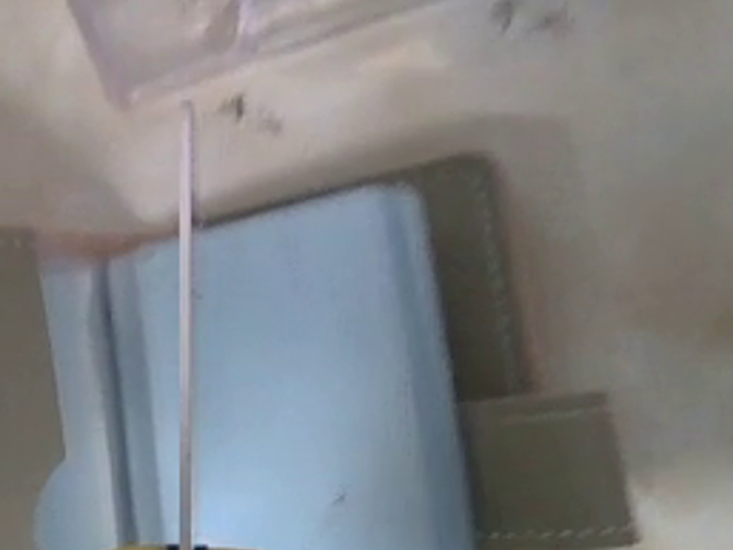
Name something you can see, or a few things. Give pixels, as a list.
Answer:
- open card holder (323, 377)

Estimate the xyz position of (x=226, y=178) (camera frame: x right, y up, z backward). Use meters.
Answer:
(-0.027, 0.019, -0.215)

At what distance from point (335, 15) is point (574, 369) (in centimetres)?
7.7

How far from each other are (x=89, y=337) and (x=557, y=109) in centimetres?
9.7

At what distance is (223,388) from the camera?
13.0 cm

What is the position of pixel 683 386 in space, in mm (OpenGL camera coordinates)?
(50, -17, -191)

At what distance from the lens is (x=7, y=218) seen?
0.228m

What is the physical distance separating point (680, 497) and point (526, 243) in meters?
0.047

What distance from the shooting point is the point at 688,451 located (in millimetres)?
190

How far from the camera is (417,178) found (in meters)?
0.201

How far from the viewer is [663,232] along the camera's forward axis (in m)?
0.193

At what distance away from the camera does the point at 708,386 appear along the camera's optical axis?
0.623 ft

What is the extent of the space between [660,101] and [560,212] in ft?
0.080

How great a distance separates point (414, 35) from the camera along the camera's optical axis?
207 millimetres

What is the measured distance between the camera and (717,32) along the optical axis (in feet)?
0.635
